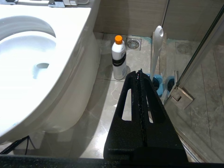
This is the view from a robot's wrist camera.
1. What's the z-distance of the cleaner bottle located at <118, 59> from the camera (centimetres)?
68.5cm.
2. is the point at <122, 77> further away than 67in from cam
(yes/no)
No.
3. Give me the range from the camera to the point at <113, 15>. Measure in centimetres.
88.3cm.
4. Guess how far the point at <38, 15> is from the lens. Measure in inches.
19.8in.
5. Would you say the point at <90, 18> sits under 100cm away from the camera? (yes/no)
Yes.
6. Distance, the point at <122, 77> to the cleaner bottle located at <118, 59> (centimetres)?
15.4cm.
